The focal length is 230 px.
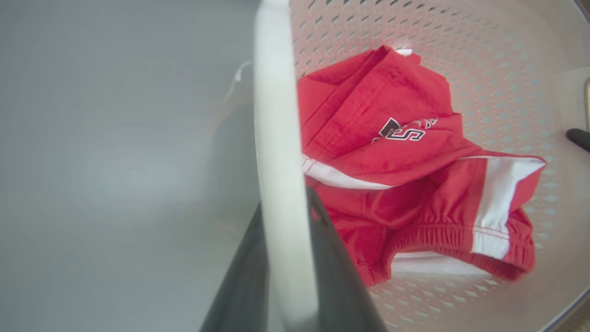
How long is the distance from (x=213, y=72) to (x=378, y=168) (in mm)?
187

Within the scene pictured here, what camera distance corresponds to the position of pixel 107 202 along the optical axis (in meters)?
0.20

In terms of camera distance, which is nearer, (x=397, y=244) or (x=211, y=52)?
(x=397, y=244)

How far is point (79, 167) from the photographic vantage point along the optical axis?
191 millimetres

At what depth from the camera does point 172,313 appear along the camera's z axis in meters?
0.21

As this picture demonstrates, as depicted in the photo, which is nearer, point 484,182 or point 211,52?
point 484,182

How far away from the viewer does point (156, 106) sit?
0.695 ft

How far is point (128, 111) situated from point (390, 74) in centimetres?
23.0

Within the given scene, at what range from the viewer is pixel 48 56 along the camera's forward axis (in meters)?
0.18

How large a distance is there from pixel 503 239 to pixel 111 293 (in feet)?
1.00

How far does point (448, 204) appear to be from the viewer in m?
0.15

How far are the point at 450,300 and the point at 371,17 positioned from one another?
8.22 inches

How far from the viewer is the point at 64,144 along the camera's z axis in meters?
0.19

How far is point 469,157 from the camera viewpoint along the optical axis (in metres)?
0.16

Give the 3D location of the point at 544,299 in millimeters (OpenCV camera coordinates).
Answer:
(160, 78, 135)

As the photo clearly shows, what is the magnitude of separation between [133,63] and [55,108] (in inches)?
3.05

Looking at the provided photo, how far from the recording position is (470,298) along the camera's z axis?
151 millimetres

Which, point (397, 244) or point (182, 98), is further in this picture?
point (182, 98)

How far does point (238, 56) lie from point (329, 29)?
0.12 metres

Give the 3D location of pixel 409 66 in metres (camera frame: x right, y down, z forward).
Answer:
(0.085, -0.084, 0.166)

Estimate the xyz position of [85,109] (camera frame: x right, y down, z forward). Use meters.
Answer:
(-0.189, -0.061, 0.195)
